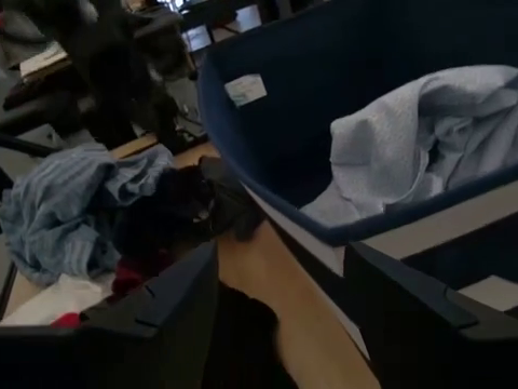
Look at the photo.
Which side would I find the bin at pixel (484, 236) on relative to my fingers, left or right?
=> right
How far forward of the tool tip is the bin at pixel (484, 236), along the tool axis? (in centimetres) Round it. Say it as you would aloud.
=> seven centimetres
